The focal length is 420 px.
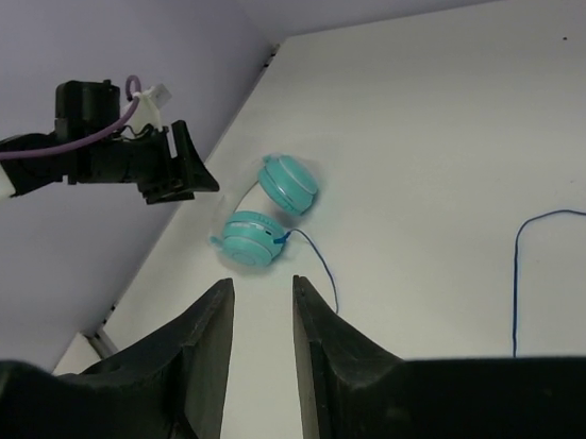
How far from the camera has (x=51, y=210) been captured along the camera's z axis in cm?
72.4

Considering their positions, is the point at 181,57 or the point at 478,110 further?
the point at 181,57

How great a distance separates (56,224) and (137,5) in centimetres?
41.7

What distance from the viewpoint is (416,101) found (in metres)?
0.572

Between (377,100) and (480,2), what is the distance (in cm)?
19.7

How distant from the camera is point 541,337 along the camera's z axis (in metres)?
0.342

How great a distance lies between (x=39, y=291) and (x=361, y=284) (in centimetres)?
60.3

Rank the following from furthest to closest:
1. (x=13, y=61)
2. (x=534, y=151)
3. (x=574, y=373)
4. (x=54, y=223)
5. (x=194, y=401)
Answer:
(x=54, y=223) → (x=13, y=61) → (x=534, y=151) → (x=194, y=401) → (x=574, y=373)

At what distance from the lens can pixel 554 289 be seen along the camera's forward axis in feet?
1.167

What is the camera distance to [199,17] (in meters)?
0.819

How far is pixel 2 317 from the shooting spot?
2.329 ft

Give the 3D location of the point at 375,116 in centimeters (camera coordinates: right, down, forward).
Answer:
(11.7, -14.6, 60.6)

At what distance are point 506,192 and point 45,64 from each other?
70.4cm

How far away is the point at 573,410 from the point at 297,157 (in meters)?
0.645

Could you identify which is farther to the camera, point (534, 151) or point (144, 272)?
point (144, 272)

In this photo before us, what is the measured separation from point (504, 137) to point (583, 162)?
8.4 cm

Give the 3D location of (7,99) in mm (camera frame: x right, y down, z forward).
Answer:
(-454, -191, 651)

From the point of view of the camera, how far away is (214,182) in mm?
573

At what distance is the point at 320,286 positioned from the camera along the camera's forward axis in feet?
1.658

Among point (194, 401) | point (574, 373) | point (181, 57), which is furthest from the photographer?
point (181, 57)

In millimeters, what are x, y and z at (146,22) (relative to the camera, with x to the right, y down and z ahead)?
(-267, -357, 758)

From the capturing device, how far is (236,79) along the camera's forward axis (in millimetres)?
897

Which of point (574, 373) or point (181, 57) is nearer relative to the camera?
point (574, 373)
